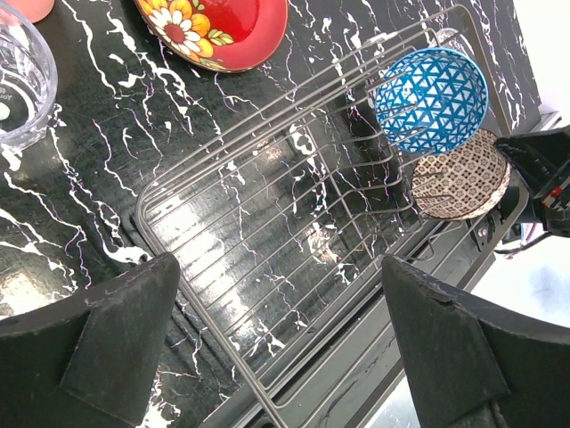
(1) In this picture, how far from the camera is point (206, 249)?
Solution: Close to 33.7 centimeters.
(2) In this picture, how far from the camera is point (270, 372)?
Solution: Close to 37.2 centimeters.
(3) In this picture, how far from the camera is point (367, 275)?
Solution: Close to 44.5 centimeters.
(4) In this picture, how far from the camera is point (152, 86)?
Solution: Close to 31.3 centimeters.
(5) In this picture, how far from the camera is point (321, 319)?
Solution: Close to 40.8 centimeters.
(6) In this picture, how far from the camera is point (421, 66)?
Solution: Close to 37.1 centimeters.
